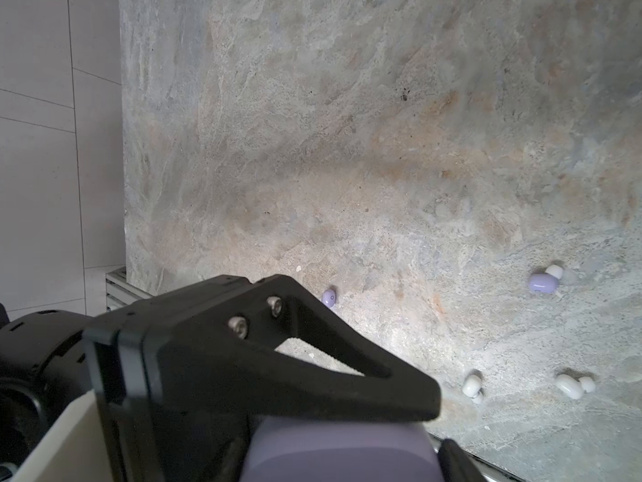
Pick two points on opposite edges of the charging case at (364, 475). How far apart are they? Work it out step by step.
Physical size: about 5.3 cm
Edge pixels: (241, 475), (442, 475)
Size in the image = 442 - 241 = 201 px
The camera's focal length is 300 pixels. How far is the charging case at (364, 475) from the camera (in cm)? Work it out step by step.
Distance = focal length * physical size / size in the image = 300 * 5.3 / 201 = 7.9 cm
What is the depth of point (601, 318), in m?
0.253
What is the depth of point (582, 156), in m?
0.244
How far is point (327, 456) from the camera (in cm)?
7.9
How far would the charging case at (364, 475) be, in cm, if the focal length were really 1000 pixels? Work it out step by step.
Distance = focal length * physical size / size in the image = 1000 * 5.3 / 201 = 26.4 cm
